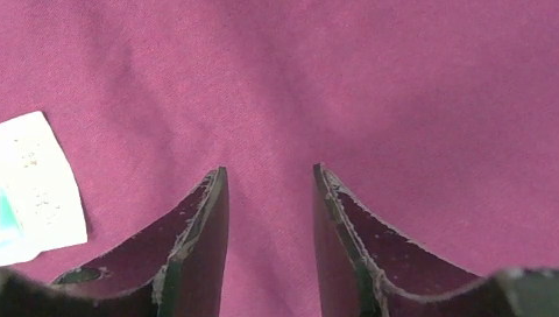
If I'm looking through this camera, how far away is the spot at pixel (380, 249)?
Options: 1.9 inches | 3.5 inches | 6.2 inches
=> 3.5 inches
From the camera, how far is the spot at pixel (394, 79)?
Options: 4.7 inches | 1.4 inches | 2.5 inches | 8.8 inches
=> 8.8 inches
Straight-line distance, the spot at pixel (80, 12) to the spot at pixel (58, 108)?
Options: 1.6 inches | 1.0 inches | 2.5 inches | 3.8 inches
=> 1.6 inches
